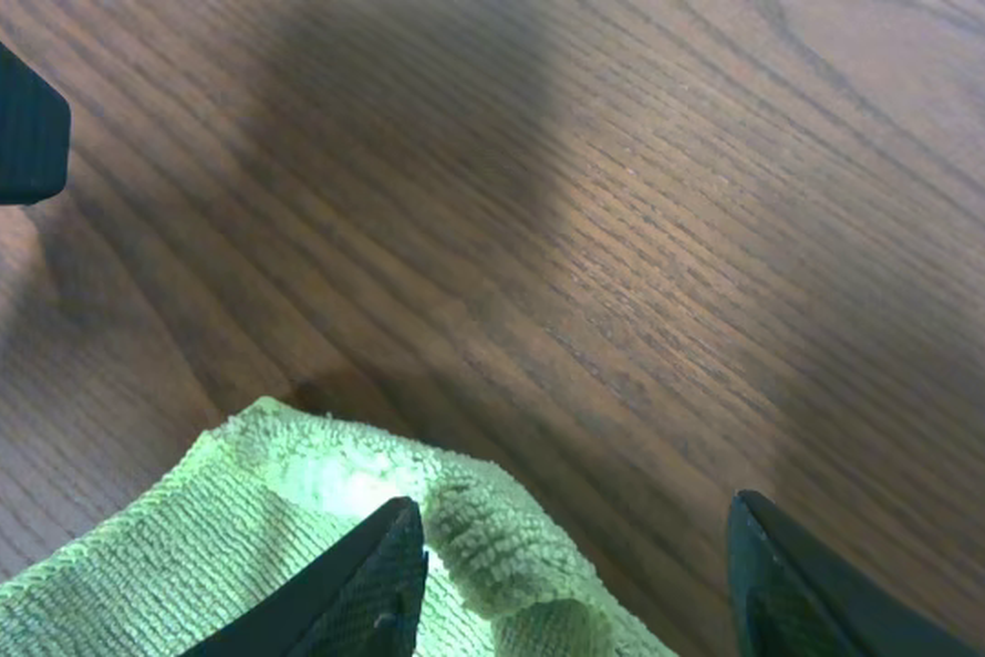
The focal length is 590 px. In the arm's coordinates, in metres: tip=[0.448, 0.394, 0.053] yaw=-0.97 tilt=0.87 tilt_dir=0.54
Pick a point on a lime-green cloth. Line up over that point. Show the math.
Lime-green cloth: pixel (281, 477)
Going straight down, the gripper lands at: (557, 554)
Error right in the image ~ -0.064 m
Error up in the image ~ 0.017 m
Image right, in the arm's axes = (cos(yaw), sin(yaw)) = (cos(-0.97), sin(-0.97)) = (0.565, -0.825)
Image up, in the arm's axes = (-sin(yaw), cos(yaw)) = (0.825, 0.565)
Move = error right * image right + error up * image up = -0.064 * (0.565, -0.825) + 0.017 * (0.825, 0.565) = (-0.022, 0.062) m
New position = tip + move = (0.448, 0.394) + (-0.022, 0.062) = (0.426, 0.456) m
Length of the move = sqrt((-0.022)**2 + 0.062**2) = 0.066 m
Lined up before moving (within 0.02 m)? 0.066 >= 0.02, so no
